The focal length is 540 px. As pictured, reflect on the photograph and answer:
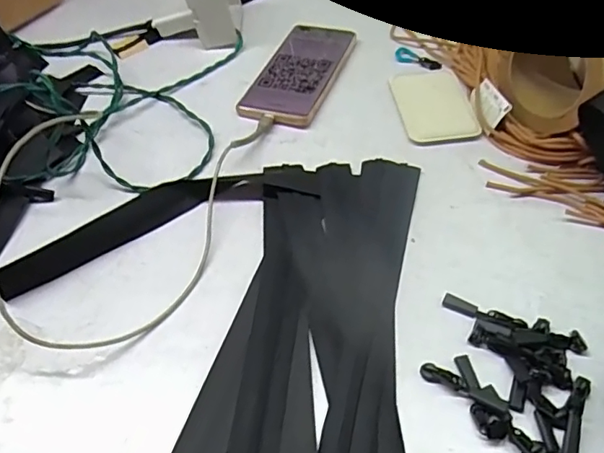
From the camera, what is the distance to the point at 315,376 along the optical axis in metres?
0.352

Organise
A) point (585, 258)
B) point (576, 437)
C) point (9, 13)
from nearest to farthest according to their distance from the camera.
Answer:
point (576, 437), point (585, 258), point (9, 13)

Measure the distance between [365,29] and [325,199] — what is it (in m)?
0.276

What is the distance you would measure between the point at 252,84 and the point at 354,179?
16.7 cm

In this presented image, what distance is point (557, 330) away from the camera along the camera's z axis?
1.187 feet

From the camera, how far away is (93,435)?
13.01 inches

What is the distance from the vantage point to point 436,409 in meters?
0.336

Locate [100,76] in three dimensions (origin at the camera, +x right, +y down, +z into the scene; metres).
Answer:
(-0.223, -0.166, 0.592)

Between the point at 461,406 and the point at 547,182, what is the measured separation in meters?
0.216

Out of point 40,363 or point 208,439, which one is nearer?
point 208,439

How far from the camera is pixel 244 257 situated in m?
0.412

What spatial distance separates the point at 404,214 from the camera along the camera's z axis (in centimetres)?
43.6

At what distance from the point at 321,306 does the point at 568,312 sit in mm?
174

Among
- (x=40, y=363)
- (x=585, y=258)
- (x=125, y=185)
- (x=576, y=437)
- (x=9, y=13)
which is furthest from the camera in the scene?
(x=9, y=13)

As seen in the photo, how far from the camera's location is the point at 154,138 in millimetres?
513

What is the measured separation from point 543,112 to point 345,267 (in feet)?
0.785

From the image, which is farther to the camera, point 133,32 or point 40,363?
point 133,32

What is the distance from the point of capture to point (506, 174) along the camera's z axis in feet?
1.508

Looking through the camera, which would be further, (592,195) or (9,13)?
(9,13)

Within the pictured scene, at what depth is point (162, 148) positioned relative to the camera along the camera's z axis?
506 millimetres

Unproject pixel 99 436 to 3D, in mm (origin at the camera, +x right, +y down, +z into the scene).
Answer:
(-125, 129, 330)

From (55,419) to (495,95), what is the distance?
436 mm

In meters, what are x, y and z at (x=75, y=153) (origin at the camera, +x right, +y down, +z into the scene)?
(-0.211, -0.068, 0.498)
